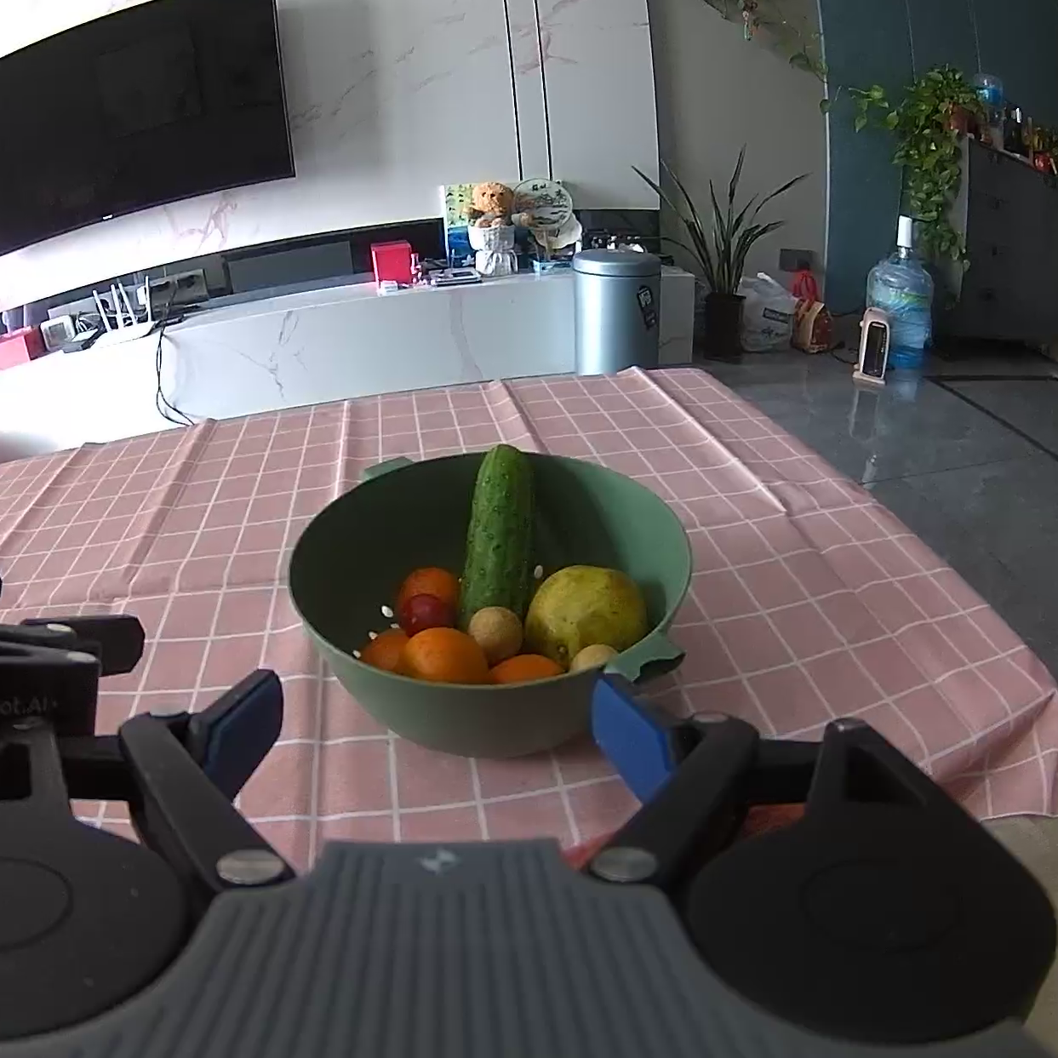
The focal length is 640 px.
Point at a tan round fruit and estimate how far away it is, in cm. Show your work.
Position in the image: (494, 627)
Edges: (481, 609), (513, 655)
Size in the image = √((513 − 481)² + (655 − 609)²) = 56 px
Physical size ≈ 2.6 cm
Distance = focal length × physical size / size in the image = 640 × 2.6 / 56 = 29.7 cm
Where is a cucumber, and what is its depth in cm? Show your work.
Position in the image: (499, 577)
Edges: (467, 536), (531, 536)
Size in the image = 531 − 467 = 64 px
Physical size ≈ 3.4 cm
Distance = focal length × physical size / size in the image = 640 × 3.4 / 64 = 34.0 cm
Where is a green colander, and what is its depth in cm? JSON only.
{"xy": [404, 520], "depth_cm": 38.7}
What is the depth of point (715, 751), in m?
0.08
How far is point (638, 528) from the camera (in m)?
0.34
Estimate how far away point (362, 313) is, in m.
1.75
